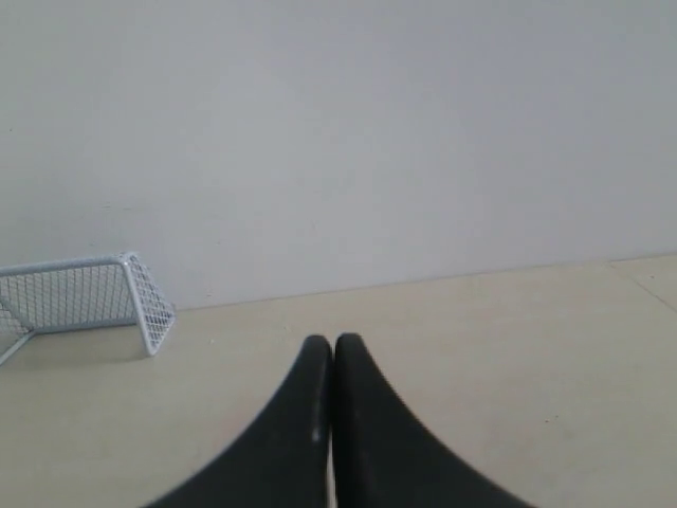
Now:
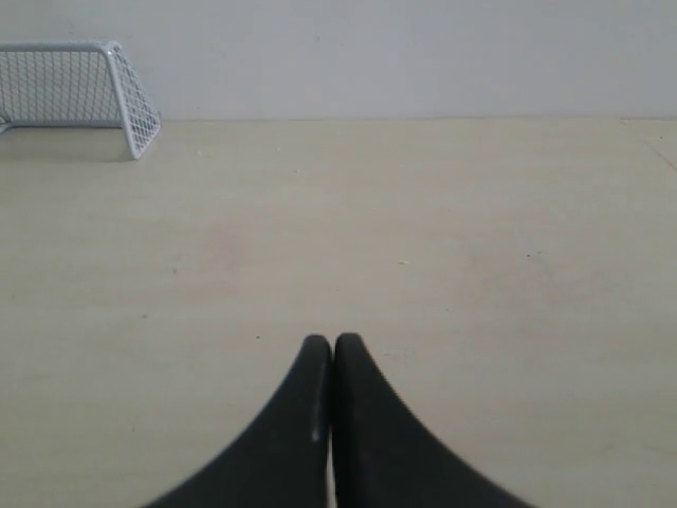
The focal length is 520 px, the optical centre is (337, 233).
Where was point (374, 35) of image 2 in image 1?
[364, 215]
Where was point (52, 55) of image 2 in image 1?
[73, 271]
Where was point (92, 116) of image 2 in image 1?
[110, 316]
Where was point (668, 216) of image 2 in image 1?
[672, 359]
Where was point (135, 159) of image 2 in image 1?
[152, 355]
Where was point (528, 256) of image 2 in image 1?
[542, 420]
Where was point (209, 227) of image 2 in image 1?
[223, 422]
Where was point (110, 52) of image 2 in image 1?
[126, 262]
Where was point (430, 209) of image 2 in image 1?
[438, 376]
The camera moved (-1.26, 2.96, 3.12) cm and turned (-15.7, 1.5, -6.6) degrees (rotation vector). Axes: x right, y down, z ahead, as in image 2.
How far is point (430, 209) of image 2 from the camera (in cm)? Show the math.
Same point in image 1: (438, 376)
Lens distortion: small
Without the rotation = (438, 376) rotated by (15.7, -1.5, 6.6) degrees = (412, 239)
Disparity in y = 239 − 209 = 30 px
Pixels from centre = 239 − 233 = 6 px
Depth = (focal length × move down − pixels from centre × move ahead) ÷ disparity = (520 × 2.96 − 6 × 3.12) ÷ 30 = (1539.2 − 18.72) ÷ 30 = 1520.48 ÷ 30 = 50.7 cm
